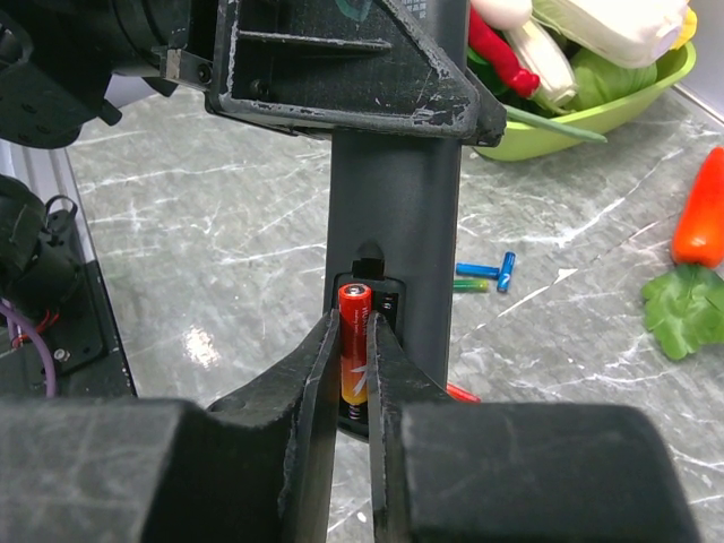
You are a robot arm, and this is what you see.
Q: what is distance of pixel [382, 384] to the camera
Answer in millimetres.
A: It's 87 mm away.
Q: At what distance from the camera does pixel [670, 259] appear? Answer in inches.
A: 17.7 in or so.
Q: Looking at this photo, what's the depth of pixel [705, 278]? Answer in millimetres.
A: Approximately 406 mm.
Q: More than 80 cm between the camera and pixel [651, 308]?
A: No.
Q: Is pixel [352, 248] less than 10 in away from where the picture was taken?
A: Yes.
